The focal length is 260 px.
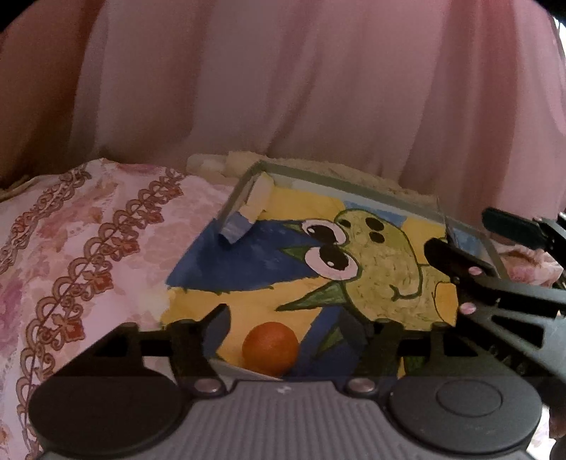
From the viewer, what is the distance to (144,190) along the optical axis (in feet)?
0.91

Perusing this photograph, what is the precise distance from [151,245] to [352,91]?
36.2 cm

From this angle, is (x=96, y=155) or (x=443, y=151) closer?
(x=96, y=155)

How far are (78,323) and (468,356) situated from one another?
0.778 feet

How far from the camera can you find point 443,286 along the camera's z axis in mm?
268

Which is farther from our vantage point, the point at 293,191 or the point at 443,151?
the point at 443,151

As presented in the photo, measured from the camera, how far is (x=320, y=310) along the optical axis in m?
0.22

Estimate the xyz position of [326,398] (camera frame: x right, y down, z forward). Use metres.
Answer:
(0.010, 0.035, 0.053)

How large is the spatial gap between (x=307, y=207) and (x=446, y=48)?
0.38 meters

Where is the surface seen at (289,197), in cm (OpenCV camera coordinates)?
(0.6, -6.1, 32.3)

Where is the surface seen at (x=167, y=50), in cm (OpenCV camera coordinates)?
(-17.2, -28.7, 27.5)

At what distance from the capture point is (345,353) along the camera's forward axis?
0.619ft

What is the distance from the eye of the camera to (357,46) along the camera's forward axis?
29.8cm

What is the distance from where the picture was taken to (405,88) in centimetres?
33.3

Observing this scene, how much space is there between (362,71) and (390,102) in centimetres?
7.0

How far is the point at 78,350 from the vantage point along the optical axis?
137 mm

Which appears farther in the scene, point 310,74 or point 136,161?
point 136,161

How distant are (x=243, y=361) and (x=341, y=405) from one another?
123 millimetres

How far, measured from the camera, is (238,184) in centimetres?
27.4

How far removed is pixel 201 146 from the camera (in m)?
0.43

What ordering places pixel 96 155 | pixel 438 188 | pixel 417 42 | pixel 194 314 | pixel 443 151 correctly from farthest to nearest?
pixel 438 188 > pixel 443 151 > pixel 96 155 > pixel 417 42 > pixel 194 314

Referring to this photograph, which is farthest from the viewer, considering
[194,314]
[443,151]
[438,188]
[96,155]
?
[438,188]

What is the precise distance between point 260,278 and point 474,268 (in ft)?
0.56
